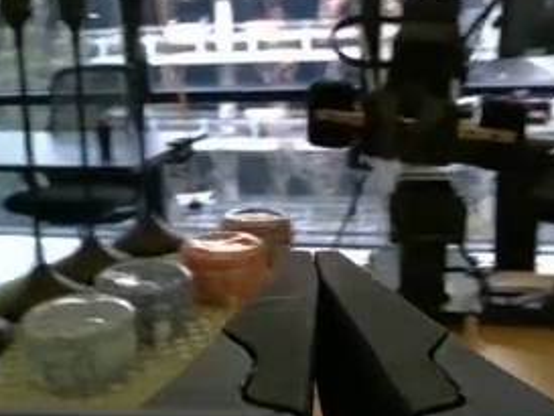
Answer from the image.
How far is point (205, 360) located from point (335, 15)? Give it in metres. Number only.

3.36

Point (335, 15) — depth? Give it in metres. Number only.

3.27

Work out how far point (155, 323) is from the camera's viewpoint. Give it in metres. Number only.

0.40

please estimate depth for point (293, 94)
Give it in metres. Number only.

3.43

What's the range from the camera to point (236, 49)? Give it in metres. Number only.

3.41

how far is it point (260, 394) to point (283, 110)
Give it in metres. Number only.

3.44

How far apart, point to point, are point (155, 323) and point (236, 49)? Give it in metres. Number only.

3.14

